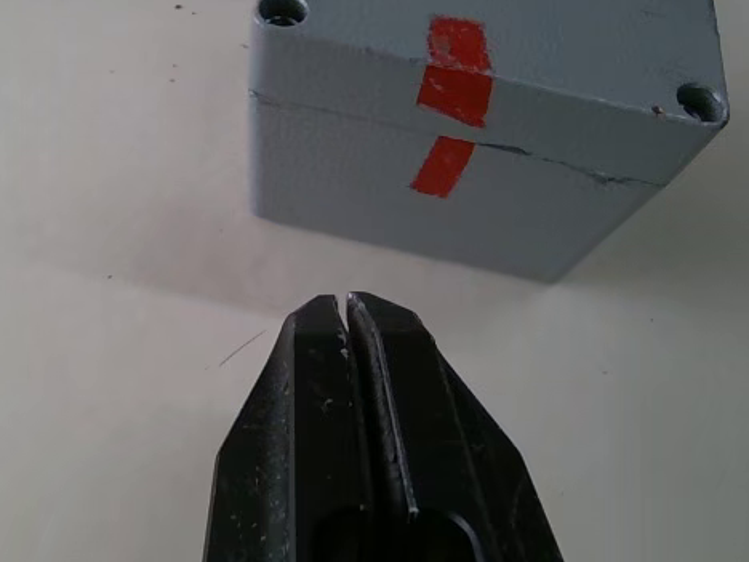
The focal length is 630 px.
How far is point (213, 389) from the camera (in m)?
0.136
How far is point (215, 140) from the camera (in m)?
0.165
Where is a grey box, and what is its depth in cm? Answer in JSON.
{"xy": [485, 74], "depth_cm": 10.1}
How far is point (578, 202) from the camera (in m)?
0.122
